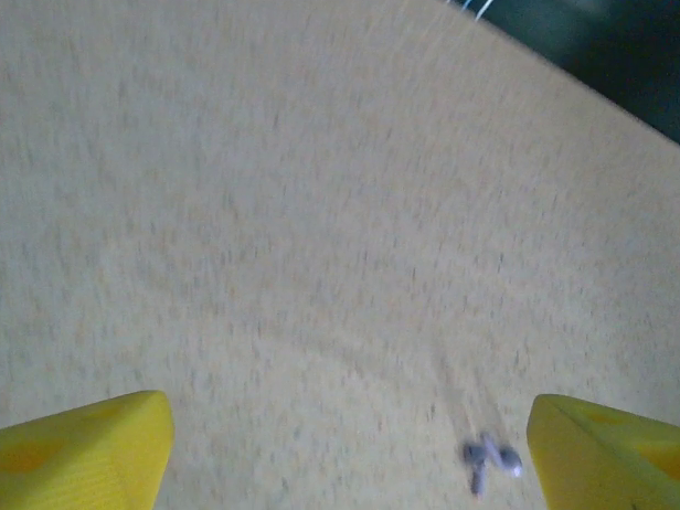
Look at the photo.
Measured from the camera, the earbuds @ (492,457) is 11.4 in away.
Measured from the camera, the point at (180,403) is 9.3 in away.
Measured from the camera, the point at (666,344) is 15.5 in away.
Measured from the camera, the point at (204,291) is 10.3 in away.
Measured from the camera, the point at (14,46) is 10.6 in away.
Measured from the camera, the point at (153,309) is 9.7 in away.
